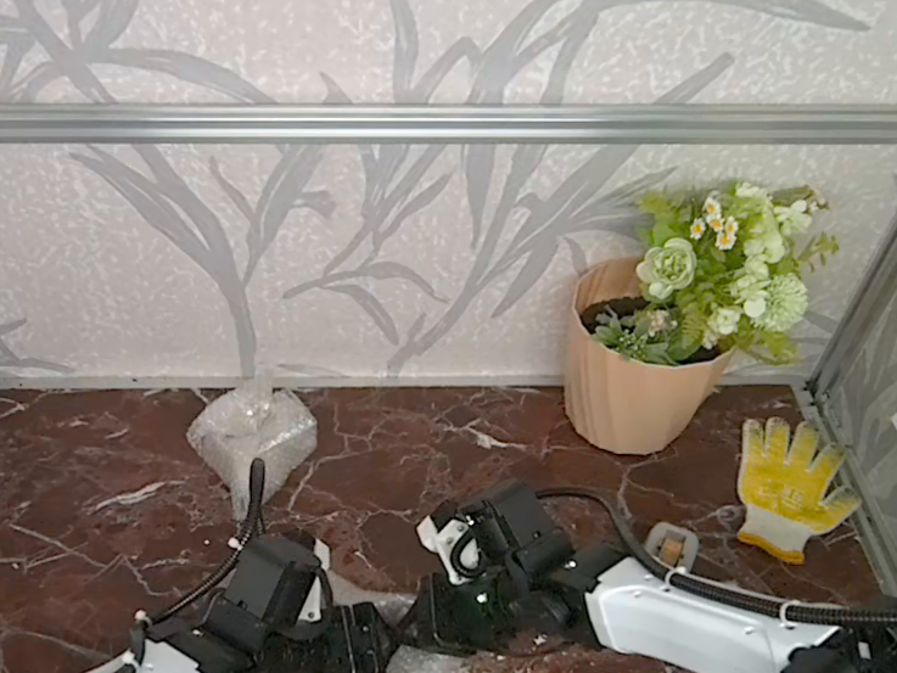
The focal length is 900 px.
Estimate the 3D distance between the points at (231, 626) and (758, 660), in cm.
37.7
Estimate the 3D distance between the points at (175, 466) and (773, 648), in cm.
78.6
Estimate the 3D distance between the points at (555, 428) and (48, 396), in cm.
69.2
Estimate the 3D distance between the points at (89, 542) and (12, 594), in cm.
10.3
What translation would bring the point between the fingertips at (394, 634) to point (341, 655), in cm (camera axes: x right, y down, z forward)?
-5.2, -0.4, -11.5
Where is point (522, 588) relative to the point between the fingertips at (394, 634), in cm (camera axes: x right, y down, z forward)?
9.4, -7.2, -18.5
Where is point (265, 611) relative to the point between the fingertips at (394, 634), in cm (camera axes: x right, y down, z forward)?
-10.9, -5.7, -20.1
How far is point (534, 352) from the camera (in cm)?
124.4
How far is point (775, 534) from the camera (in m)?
1.068
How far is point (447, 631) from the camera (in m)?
0.806
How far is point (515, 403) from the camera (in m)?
1.213
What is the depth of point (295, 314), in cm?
119.0
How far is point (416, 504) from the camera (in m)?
1.101
